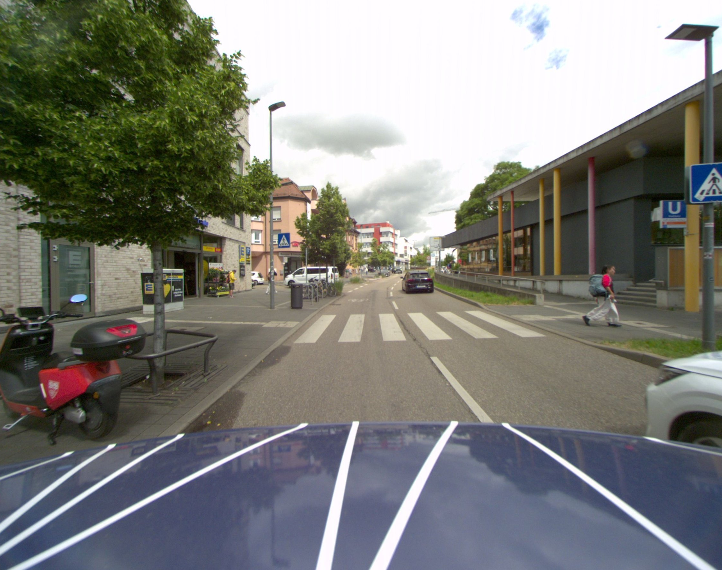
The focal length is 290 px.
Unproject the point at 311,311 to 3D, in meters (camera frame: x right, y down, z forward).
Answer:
(-2.07, 1.09, 12.12)

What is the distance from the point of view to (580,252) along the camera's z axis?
575 inches

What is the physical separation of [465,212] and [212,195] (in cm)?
4924

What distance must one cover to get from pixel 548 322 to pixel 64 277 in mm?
14864

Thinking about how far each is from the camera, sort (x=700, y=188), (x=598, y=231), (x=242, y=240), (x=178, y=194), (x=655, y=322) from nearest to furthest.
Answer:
1. (x=178, y=194)
2. (x=700, y=188)
3. (x=655, y=322)
4. (x=598, y=231)
5. (x=242, y=240)

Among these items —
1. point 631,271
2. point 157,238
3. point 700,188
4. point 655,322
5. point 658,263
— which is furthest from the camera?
point 631,271

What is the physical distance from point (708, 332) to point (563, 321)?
2.86 m

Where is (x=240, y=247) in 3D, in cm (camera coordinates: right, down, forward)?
(-835, -258, 1991)

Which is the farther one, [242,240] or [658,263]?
[242,240]

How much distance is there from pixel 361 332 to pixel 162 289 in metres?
7.21

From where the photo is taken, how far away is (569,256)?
15.2 metres

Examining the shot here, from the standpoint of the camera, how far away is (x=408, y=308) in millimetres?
12947

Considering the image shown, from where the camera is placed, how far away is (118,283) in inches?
386

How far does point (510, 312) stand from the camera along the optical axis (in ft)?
35.0

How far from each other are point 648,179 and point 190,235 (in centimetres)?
1544

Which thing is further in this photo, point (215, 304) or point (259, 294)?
point (259, 294)

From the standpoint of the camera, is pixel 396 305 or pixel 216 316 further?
pixel 396 305

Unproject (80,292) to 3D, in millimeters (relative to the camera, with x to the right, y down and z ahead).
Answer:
(-9235, 244, 9441)

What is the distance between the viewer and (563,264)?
15.7 metres

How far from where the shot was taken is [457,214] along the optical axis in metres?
50.5

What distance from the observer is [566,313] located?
10141 millimetres

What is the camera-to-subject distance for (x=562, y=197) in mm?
15235

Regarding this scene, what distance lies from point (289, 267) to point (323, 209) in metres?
19.2
